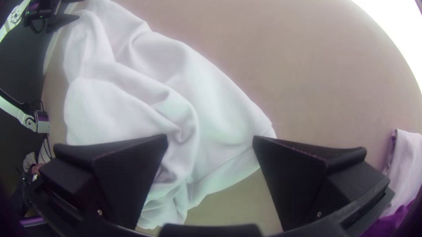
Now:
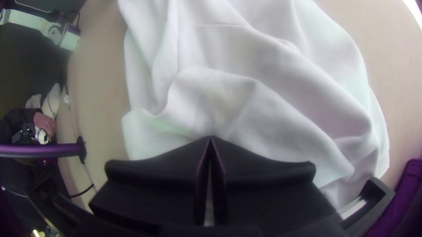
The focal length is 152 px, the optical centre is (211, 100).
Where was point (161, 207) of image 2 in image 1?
on the gripper
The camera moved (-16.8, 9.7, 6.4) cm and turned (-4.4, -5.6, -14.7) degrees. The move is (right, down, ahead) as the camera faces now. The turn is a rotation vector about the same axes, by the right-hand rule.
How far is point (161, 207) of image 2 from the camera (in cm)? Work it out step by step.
In image 1: it moves with the camera, so can't triangulate
Estimated depth ≈ 3.0 cm
